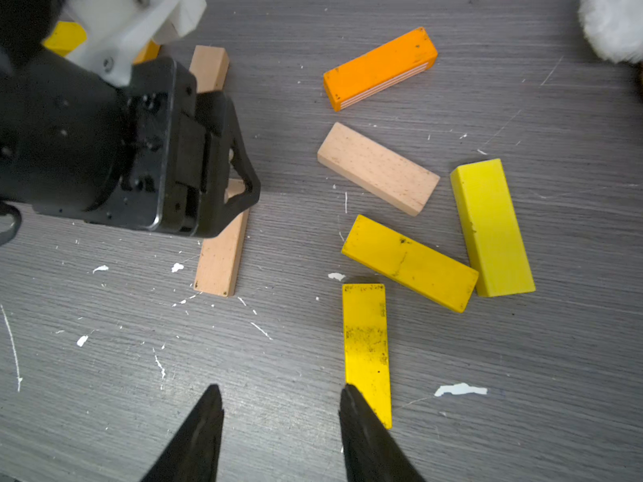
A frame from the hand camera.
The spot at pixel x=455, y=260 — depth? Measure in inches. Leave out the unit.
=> 7.8
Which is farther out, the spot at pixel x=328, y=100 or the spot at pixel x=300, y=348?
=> spot at pixel x=328, y=100
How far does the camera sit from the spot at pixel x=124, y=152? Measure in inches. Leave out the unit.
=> 4.0
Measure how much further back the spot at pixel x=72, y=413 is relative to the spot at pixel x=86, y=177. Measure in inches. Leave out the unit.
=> 4.6
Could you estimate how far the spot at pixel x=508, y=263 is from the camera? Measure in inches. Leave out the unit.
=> 7.7
